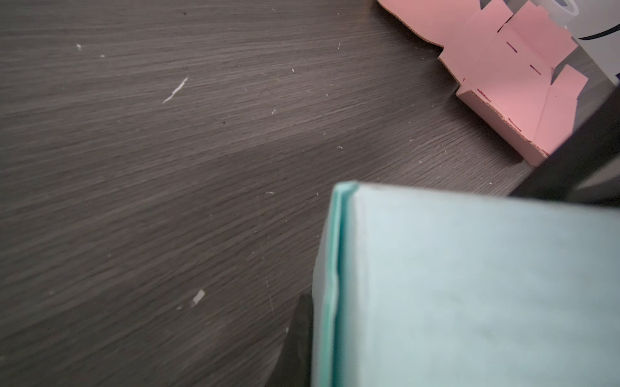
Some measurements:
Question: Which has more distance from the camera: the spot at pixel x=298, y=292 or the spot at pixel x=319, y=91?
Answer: The spot at pixel x=319, y=91 lies farther out.

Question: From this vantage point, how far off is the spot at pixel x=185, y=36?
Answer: About 15.2 cm from the camera.

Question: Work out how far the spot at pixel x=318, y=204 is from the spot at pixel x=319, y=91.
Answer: It's about 8.7 cm.

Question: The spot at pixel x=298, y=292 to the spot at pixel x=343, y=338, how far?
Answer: They're about 5.7 cm apart.

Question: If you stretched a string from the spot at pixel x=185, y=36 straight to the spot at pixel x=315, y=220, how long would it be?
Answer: 15.1 cm

